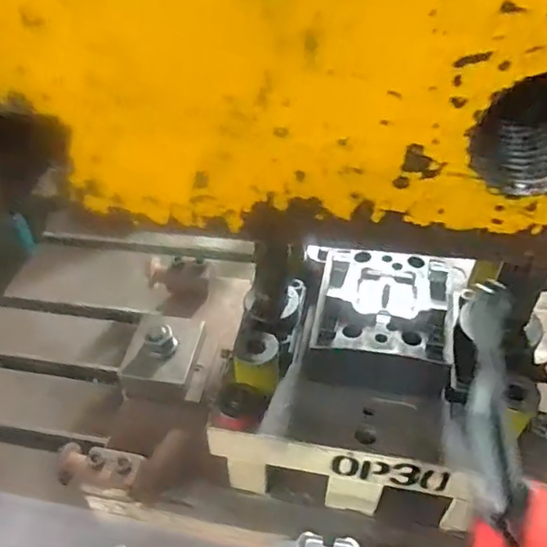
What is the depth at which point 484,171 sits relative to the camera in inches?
6.48

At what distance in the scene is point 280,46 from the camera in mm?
152

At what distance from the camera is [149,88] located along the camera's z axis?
6.39 inches

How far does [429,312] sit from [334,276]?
0.306 feet

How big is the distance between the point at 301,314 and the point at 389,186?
0.423 m

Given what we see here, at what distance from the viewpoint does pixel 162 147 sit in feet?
0.569

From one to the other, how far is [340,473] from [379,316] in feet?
0.477

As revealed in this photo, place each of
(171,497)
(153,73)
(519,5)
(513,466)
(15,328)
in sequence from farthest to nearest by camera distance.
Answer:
1. (15,328)
2. (171,497)
3. (513,466)
4. (153,73)
5. (519,5)

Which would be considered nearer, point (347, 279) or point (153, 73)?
point (153, 73)

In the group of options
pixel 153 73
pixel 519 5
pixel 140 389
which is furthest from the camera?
pixel 140 389

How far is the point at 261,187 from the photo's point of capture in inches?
6.99

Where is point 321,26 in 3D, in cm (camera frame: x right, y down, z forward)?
(1.0, -5.4, 14.7)

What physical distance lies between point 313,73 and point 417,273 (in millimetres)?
423

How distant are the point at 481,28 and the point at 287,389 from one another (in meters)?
0.406

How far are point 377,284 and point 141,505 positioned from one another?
0.325 m

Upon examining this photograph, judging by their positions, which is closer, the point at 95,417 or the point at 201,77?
the point at 201,77

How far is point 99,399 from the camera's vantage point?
0.648 m

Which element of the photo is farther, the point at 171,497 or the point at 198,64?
the point at 171,497

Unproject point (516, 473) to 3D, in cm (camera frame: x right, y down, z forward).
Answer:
(15.6, 13.1, 36.4)

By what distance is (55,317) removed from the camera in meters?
0.790

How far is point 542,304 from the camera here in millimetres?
750

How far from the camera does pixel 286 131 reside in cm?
16.5

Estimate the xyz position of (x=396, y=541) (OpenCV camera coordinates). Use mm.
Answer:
(119, 260, 517)
